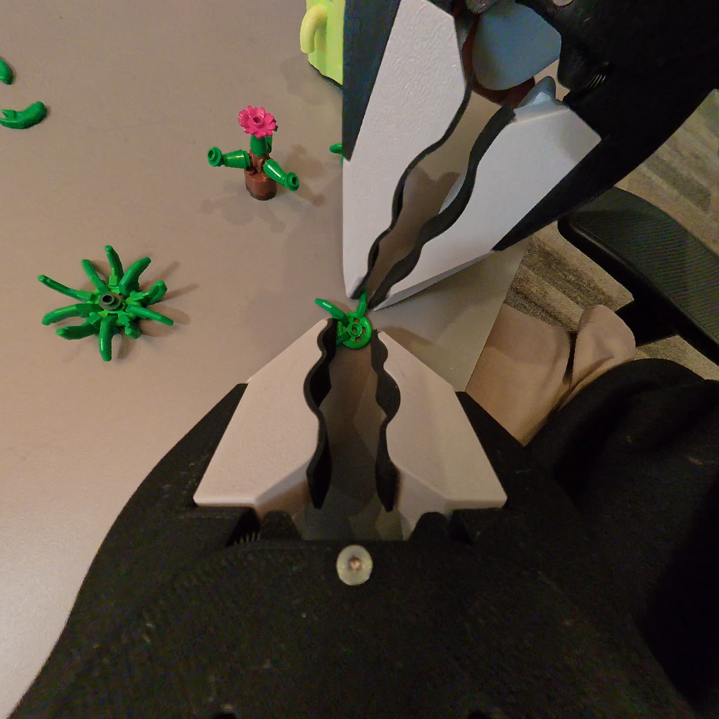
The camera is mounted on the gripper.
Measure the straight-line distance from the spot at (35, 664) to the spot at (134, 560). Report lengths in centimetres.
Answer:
roughly 10.1 cm
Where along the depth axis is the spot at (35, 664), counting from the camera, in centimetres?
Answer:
roughly 9.8 cm
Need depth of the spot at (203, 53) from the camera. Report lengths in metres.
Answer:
roughly 0.173 m
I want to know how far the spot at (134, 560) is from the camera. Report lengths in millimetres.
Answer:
roughly 54 mm
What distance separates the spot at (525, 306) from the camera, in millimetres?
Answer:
roughly 1092 mm
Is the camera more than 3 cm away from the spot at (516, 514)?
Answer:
yes
